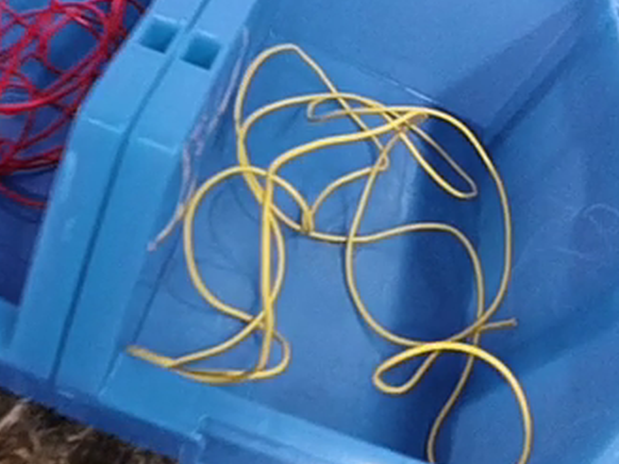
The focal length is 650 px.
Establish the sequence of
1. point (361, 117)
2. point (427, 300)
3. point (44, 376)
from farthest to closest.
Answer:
point (361, 117), point (427, 300), point (44, 376)

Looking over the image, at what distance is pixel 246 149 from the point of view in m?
0.271

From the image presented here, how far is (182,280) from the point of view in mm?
230

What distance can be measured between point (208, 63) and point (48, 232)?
0.179 feet

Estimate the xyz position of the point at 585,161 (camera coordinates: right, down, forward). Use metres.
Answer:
(0.103, -0.027, 0.227)

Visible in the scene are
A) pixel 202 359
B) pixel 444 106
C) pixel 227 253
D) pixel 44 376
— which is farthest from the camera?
pixel 444 106

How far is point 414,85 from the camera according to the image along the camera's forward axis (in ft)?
1.067

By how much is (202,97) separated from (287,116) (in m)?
0.157

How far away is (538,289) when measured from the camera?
22.5 cm

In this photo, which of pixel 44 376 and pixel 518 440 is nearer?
pixel 44 376

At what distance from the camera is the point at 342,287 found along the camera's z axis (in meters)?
0.254

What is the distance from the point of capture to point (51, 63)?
264mm

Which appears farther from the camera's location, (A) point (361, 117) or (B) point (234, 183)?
(A) point (361, 117)

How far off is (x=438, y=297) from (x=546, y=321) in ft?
0.206

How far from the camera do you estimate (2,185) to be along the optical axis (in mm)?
227

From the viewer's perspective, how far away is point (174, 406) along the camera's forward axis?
15.5 cm

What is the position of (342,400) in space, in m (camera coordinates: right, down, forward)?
(0.013, 0.061, 0.229)

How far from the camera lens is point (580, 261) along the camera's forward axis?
0.678 ft

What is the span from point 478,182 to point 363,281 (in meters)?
0.094

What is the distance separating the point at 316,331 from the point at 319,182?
6.9cm

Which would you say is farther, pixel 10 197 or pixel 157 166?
pixel 10 197

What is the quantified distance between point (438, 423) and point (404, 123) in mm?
145

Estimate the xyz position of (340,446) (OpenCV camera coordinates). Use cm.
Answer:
(0.9, 5.6, 16.5)
